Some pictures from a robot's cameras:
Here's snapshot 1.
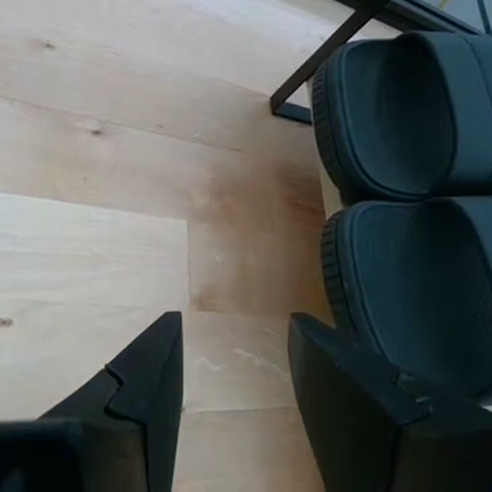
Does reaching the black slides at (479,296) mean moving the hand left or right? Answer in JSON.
{"value": "right"}
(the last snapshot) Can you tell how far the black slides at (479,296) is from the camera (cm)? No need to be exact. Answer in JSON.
{"value_cm": 18}
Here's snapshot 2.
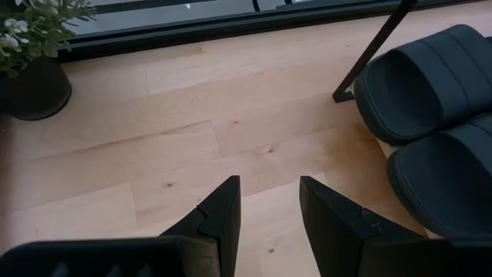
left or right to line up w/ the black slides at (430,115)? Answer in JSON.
{"value": "right"}
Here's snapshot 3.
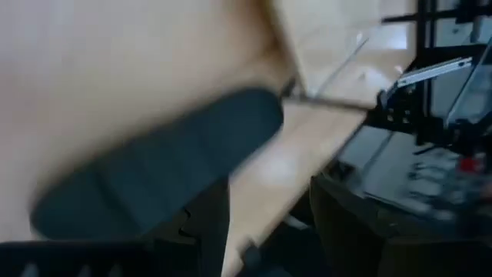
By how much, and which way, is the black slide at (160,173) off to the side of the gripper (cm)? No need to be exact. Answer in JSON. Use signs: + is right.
{"right_cm": -9}
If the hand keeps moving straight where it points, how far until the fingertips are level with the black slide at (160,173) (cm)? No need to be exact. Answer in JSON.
{"value_cm": 11}
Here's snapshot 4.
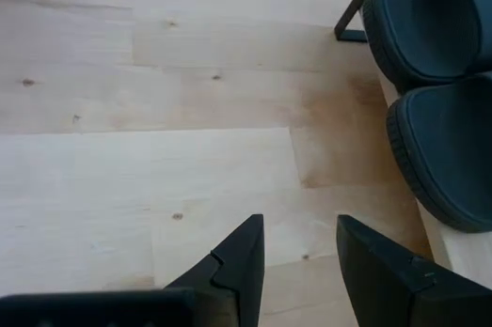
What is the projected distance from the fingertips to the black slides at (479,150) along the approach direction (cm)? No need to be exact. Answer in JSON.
{"value_cm": 7}
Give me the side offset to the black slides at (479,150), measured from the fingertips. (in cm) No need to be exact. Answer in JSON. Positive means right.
{"right_cm": 11}
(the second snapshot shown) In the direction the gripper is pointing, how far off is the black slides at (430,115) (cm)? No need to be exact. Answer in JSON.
{"value_cm": 13}
